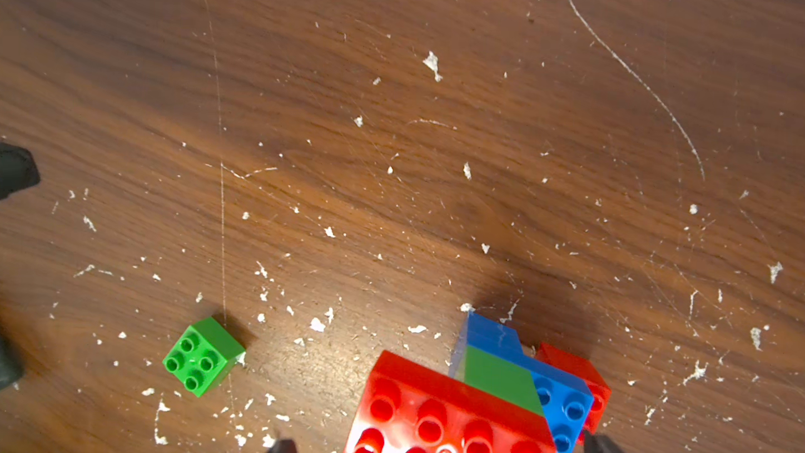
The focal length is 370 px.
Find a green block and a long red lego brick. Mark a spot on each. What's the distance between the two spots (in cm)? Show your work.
Green block: at (206, 352), depth ≈ 22.9 cm
Long red lego brick: at (439, 438), depth ≈ 11.5 cm
Offset in the image plane ≈ 14.0 cm
Depth offset = 22.9 - 11.5 = 11.4 cm
Distance = √(offset in the image plane² + depth offset²) = √(14.0² + 11.4²) = 18.1 cm
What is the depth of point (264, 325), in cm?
24.5
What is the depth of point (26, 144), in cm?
25.1
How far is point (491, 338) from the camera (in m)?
0.192
